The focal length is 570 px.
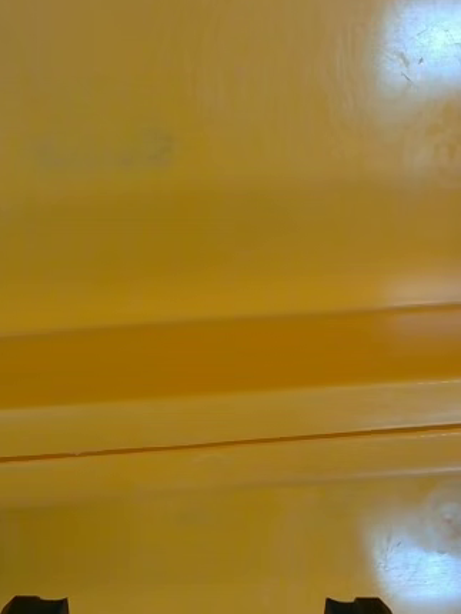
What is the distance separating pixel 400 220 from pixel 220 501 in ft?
0.446

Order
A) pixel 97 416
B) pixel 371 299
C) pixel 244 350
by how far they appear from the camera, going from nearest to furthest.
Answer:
pixel 97 416 → pixel 244 350 → pixel 371 299

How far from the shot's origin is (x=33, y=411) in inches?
6.11

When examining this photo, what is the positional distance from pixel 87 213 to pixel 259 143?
2.63 inches

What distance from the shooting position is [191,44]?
0.196 metres

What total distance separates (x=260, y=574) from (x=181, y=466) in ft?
0.386

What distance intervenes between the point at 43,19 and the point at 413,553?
26.1 cm

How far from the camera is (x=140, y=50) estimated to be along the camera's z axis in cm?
19.5

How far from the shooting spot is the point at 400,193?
215 mm

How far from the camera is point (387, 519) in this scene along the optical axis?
247 millimetres

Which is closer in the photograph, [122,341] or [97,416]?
[97,416]

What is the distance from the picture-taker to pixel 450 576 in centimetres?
25.7

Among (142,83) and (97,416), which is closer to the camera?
(97,416)

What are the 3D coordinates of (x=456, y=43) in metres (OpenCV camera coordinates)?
(0.078, -0.091, 0.205)

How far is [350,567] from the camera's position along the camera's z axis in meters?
0.251

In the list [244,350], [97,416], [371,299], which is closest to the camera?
[97,416]

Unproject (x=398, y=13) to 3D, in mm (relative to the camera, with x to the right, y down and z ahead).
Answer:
(57, -100, 201)

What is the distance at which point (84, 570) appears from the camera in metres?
0.239

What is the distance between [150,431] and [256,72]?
128 mm

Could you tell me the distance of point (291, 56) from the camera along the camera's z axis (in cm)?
20.0

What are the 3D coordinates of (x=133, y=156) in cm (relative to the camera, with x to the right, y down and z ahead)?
(-3.5, -5.4, 20.3)

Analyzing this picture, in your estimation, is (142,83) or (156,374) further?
(142,83)

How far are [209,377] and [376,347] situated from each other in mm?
58
